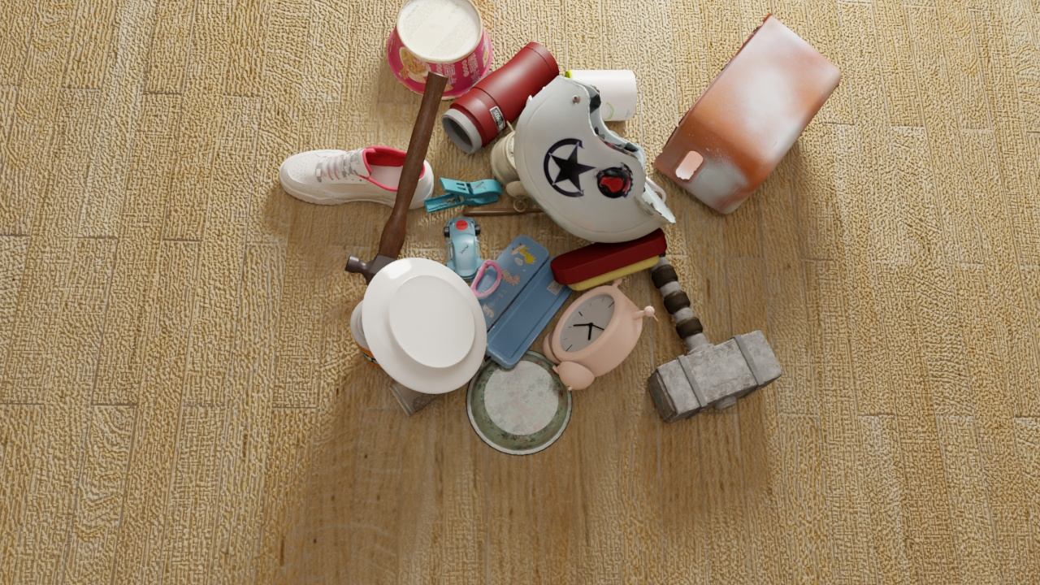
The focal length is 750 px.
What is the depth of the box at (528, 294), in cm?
110.9
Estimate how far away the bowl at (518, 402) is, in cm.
108.3
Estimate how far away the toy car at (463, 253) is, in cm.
114.8
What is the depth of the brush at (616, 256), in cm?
110.2
